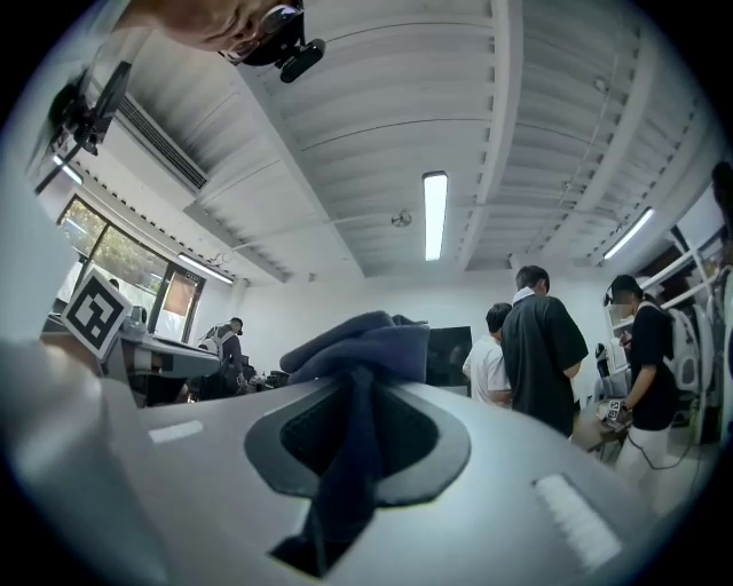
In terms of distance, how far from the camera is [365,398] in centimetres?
9.9

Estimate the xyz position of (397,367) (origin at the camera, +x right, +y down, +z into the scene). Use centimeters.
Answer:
(2.0, 5.2, 10.1)

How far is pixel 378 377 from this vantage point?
0.334ft

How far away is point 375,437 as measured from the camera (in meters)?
0.094

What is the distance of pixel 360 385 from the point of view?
0.331ft

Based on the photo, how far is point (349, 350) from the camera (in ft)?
0.334

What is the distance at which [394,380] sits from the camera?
97 mm

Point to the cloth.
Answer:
[361,343]

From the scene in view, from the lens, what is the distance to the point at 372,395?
0.099 m

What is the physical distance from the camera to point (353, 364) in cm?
10.2
